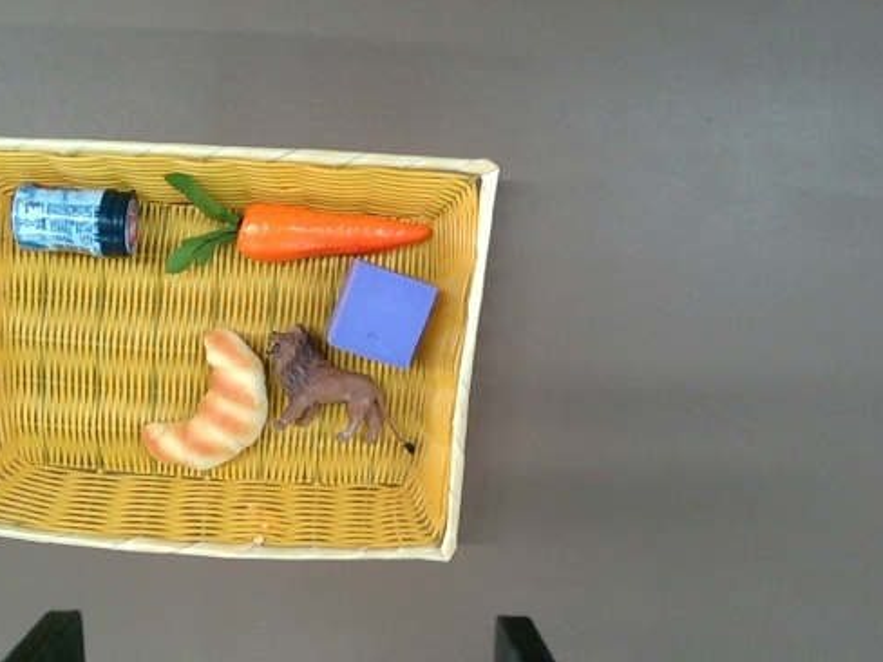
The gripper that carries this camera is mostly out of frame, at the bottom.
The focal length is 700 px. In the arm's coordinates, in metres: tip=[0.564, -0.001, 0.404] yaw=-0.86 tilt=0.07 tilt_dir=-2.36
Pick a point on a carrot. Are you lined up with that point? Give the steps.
Carrot: pixel (272, 234)
Spot straight below the gripper: (321, 366)
Error right in the image: about -0.034 m
Error up in the image: about 0.099 m
Image right, in the arm's axes = (cos(yaw), sin(yaw)) = (cos(-0.86), sin(-0.86)) = (0.652, -0.758)
Image up, in the arm's axes = (-sin(yaw), cos(yaw)) = (0.758, 0.652)
Move = error right * image right + error up * image up = -0.034 * (0.652, -0.758) + 0.099 * (0.758, 0.652) = (0.053, 0.090) m
Target = tip + move = (0.564, -0.001) + (0.053, 0.090) = (0.617, 0.089) m
Length of the move = sqrt(0.053^2 + 0.090^2) = 0.104 m
Lined up (within 0.02 m)? 0.104 >= 0.02, so no
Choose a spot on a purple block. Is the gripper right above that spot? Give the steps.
Purple block: pixel (380, 315)
Spot straight below the gripper: (321, 366)
Error right in the image: about 0.043 m
Error up in the image: about 0.041 m
Image right, in the arm's axes = (cos(yaw), sin(yaw)) = (cos(-0.86), sin(-0.86)) = (0.652, -0.758)
Image up, in the arm's axes = (-sin(yaw), cos(yaw)) = (0.758, 0.652)
Move = error right * image right + error up * image up = 0.043 * (0.652, -0.758) + 0.041 * (0.758, 0.652) = (0.059, -0.006) m
Target = tip + move = (0.564, -0.001) + (0.059, -0.006) = (0.623, -0.007) m
Length of the move = sqrt(0.059^2 + (-0.006)^2) = 0.059 m
Lined up (within 0.02 m)? 0.059 >= 0.02, so no
